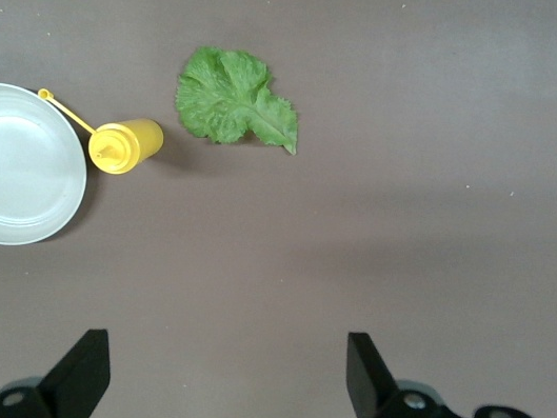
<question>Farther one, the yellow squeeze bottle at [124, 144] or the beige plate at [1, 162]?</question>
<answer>Looks like the beige plate.</answer>
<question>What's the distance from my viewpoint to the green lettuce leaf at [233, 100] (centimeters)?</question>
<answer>Its depth is about 49.3 centimeters.</answer>
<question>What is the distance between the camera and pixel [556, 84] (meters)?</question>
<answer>Somewhere near 0.538 meters.</answer>
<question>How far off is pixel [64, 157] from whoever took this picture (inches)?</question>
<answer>Somewhere near 19.3 inches.</answer>
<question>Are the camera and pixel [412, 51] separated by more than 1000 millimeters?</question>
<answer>No</answer>
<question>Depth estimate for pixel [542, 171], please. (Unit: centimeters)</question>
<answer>That's 56.5 centimeters.</answer>
